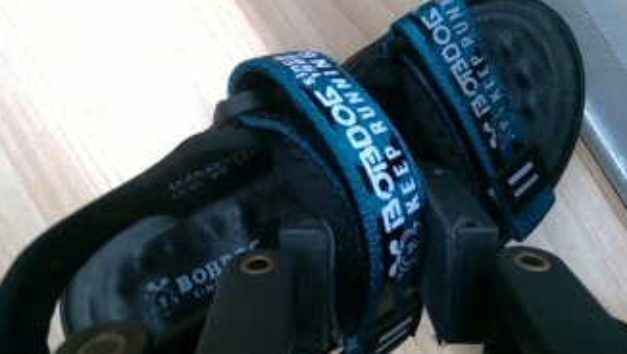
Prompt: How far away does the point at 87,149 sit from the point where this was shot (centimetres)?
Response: 16.6 centimetres.

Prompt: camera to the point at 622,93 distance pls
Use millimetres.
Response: 158 millimetres.

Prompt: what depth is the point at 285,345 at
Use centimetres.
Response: 5.4 centimetres.

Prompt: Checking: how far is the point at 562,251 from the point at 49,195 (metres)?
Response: 0.202 metres.

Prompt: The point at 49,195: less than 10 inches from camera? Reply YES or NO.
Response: YES.

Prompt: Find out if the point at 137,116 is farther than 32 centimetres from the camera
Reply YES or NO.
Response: NO.

